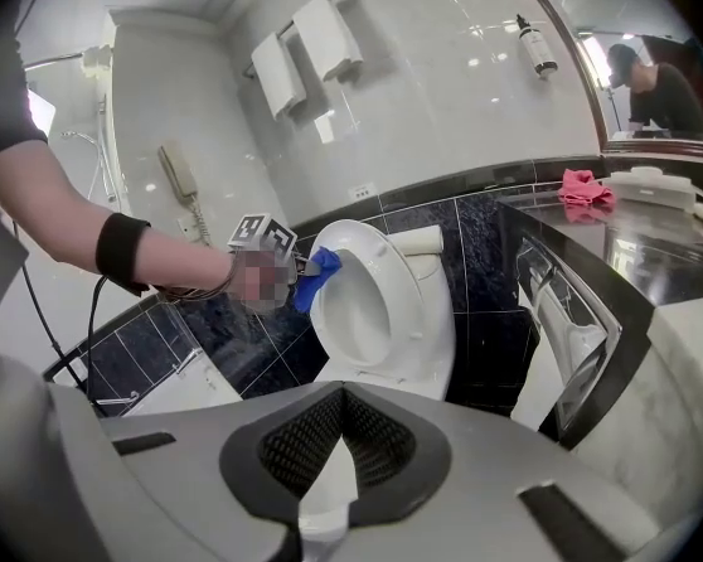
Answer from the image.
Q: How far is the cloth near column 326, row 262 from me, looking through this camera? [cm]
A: 41.8 centimeters.
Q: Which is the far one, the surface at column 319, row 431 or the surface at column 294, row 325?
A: The surface at column 294, row 325.
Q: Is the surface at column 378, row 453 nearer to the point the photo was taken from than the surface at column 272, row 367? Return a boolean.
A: True
